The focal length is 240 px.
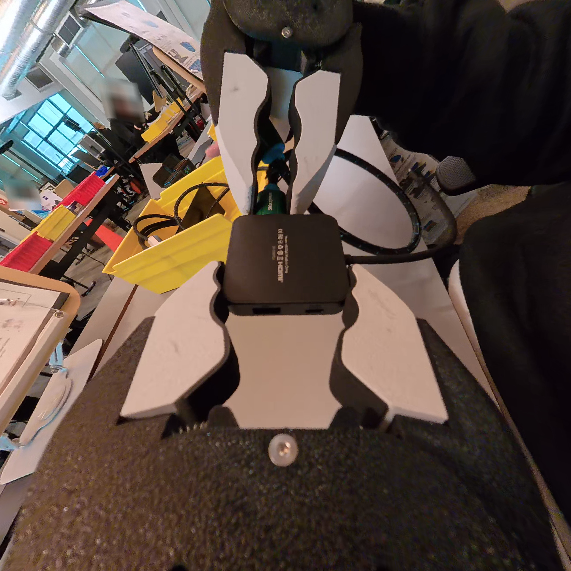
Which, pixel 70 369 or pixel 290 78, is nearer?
pixel 290 78

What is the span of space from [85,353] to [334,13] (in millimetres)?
661

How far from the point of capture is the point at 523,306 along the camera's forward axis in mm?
175

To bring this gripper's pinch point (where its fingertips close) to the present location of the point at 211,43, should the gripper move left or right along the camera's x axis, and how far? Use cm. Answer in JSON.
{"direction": "left", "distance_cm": 4.2}

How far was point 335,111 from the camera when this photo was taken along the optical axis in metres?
0.143

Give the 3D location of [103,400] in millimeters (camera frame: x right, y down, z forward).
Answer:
(-46, 29, 61)

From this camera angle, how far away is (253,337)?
0.295m

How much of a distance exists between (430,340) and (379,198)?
0.281m

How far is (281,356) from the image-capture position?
260mm

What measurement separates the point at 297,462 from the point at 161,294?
50.9 centimetres

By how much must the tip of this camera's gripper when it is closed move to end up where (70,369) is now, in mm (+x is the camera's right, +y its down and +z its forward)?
(-453, 188, 362)

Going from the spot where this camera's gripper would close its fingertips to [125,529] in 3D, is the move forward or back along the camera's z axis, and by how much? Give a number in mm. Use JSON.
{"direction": "back", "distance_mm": 104}

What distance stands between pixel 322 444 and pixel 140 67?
21.915 ft

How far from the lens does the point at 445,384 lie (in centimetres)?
6.6

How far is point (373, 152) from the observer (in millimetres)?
378

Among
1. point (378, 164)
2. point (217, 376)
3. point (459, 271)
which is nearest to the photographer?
point (217, 376)

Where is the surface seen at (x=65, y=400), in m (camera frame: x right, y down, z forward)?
(-0.404, 0.212, 0.441)

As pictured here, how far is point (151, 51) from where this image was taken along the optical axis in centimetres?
199.0

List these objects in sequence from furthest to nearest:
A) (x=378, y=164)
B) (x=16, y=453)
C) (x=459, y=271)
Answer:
(x=16, y=453)
(x=378, y=164)
(x=459, y=271)

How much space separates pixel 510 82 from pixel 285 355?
0.307 m

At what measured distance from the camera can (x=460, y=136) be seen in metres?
0.228

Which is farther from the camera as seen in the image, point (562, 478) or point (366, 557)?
point (562, 478)

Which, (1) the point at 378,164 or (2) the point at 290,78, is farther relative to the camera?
(1) the point at 378,164

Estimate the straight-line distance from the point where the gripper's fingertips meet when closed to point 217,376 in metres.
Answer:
0.085

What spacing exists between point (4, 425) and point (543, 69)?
684 mm

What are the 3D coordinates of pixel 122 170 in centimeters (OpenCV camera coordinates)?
(-315.4, -221.3, 462.4)

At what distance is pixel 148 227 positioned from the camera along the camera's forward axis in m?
0.505
